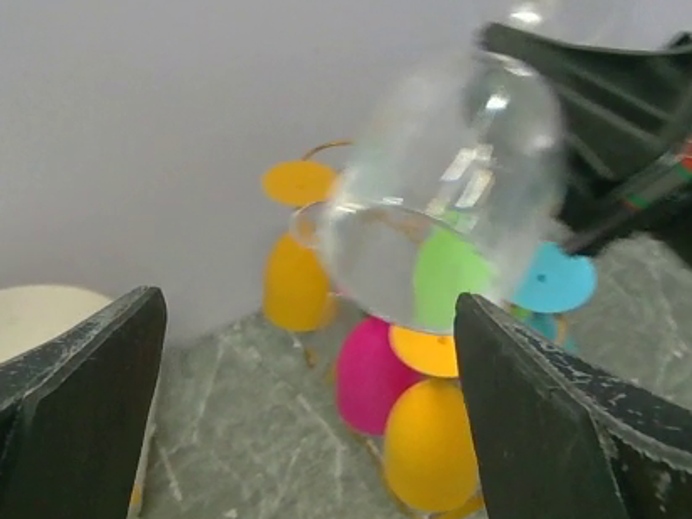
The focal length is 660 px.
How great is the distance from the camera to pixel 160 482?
786mm

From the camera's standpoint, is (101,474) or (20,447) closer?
(20,447)

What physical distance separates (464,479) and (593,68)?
0.376 metres

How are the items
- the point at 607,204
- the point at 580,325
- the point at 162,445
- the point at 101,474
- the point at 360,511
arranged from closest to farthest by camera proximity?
the point at 101,474 → the point at 607,204 → the point at 360,511 → the point at 162,445 → the point at 580,325

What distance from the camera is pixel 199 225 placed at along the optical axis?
0.841 m

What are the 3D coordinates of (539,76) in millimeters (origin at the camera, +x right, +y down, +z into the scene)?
(73, -69, 248)

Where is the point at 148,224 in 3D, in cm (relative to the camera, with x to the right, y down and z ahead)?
(-24.3, -4.4, 79.7)

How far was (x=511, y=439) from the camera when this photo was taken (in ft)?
0.413

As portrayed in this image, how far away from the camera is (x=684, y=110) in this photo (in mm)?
256

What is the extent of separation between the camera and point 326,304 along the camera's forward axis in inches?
27.71

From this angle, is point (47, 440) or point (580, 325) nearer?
point (47, 440)

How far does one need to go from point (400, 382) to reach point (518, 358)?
1.521 feet

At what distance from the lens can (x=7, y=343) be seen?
2.044 feet

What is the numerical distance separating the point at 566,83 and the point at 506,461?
17.4 centimetres

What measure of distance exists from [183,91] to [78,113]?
11.7 centimetres

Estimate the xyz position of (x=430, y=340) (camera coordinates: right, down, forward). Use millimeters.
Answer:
(61, 58, 485)

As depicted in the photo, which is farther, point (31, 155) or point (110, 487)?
point (31, 155)

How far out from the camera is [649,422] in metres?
0.087

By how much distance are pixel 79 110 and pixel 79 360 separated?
0.626 m

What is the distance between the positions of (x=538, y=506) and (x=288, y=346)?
82.6 centimetres

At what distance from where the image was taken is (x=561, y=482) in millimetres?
101

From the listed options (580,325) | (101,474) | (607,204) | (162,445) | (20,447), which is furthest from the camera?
(580,325)

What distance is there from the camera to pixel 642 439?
3.21 inches
